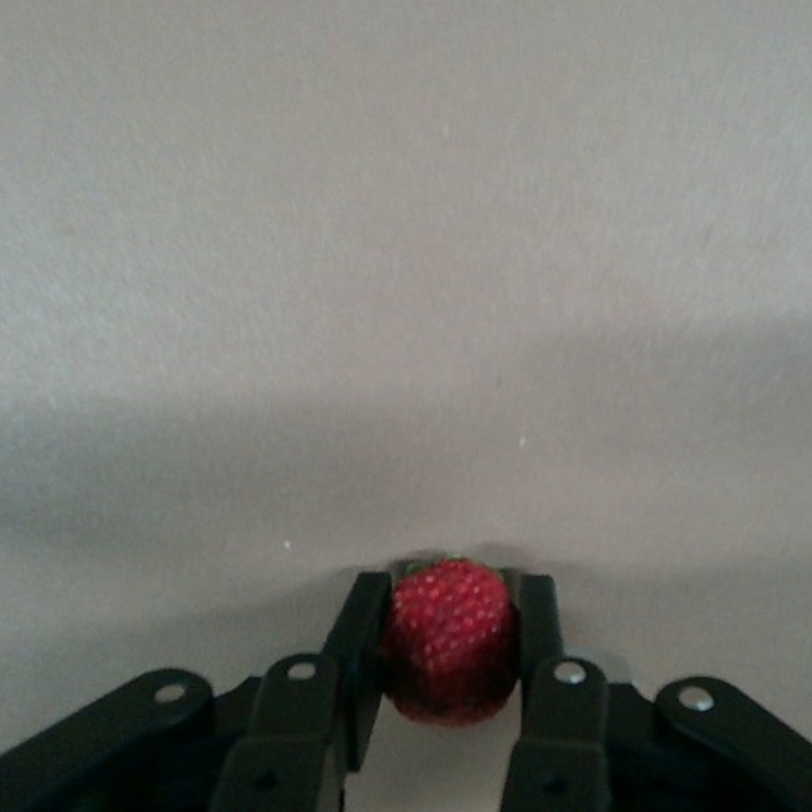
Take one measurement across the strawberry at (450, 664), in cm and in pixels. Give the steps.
Real size ≈ 3.1 cm
Edge pixels: (450, 559), (450, 724)
Size in pixels = 724 - 559 = 165 px
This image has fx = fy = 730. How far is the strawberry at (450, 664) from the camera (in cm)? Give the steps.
Depth = focal length · real size / size in pixels = 730 · 3.1 / 165 = 13.7 cm
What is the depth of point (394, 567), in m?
0.162
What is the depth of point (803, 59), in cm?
16.1
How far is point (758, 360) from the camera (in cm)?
16.3
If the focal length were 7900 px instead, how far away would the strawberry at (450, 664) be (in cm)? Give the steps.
Depth = focal length · real size / size in pixels = 7900 · 3.1 / 165 = 148.4 cm
